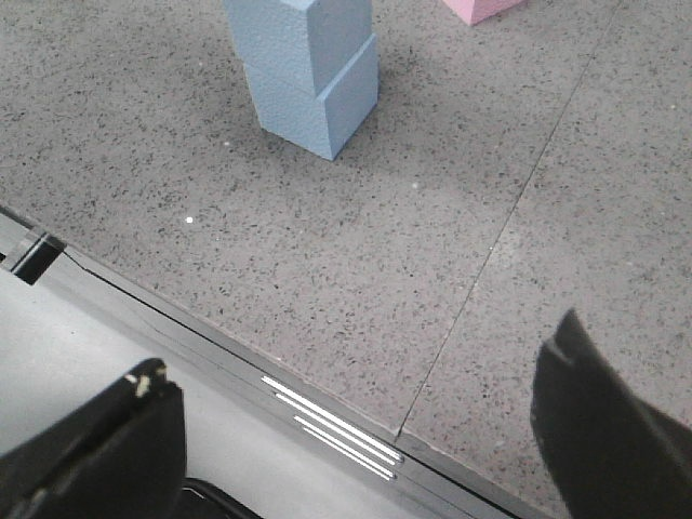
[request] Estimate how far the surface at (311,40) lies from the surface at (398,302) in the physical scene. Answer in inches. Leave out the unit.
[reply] 5.9
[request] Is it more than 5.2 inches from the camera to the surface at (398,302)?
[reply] yep
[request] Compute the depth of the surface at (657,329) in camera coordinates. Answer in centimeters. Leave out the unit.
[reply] 29.5
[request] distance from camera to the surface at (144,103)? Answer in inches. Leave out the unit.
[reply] 15.3
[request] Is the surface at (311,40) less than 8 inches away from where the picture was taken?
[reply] nope
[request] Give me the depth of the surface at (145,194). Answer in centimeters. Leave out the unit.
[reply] 35.3
